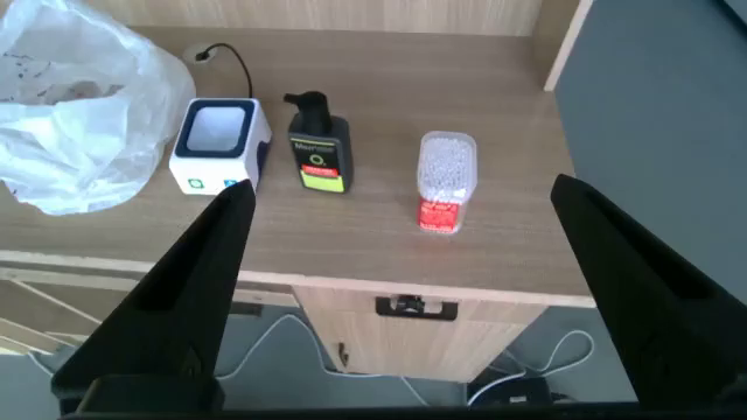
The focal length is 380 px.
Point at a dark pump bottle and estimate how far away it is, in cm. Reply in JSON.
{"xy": [315, 152], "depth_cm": 41.9}
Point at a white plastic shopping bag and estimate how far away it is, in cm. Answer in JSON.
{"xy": [76, 111], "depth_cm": 37.5}
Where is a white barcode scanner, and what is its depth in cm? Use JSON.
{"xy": [216, 147], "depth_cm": 45.3}
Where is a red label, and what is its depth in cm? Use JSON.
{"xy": [439, 216], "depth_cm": 41.4}
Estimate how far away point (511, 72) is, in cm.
63.0
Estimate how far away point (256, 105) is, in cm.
48.3
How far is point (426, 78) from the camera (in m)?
0.62
